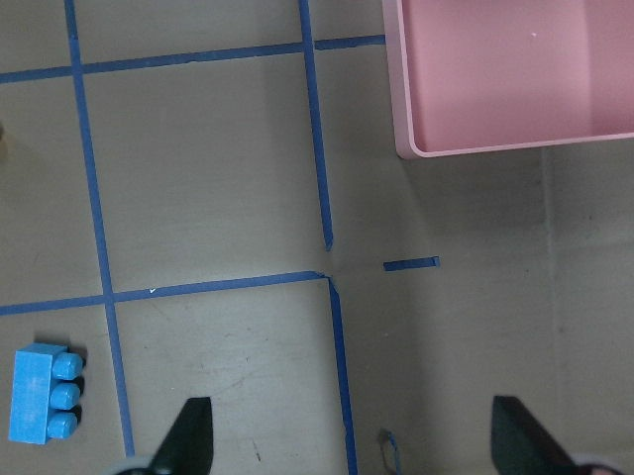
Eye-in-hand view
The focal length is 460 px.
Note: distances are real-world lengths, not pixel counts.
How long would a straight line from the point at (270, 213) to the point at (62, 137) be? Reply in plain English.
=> The real-world distance between the point at (270, 213) and the point at (62, 137) is approximately 0.232 meters.
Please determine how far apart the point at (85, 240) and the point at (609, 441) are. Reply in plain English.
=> The point at (85, 240) and the point at (609, 441) sit about 0.622 meters from each other.
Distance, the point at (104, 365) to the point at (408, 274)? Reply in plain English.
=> Straight-line distance, the point at (104, 365) to the point at (408, 274): 0.345 meters.
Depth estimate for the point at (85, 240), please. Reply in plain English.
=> The point at (85, 240) has a depth from the camera of 0.489 meters.
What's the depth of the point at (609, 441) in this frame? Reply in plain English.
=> From the lens, the point at (609, 441) is about 0.518 meters away.
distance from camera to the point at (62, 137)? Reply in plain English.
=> The scene depth at the point at (62, 137) is 0.481 meters.
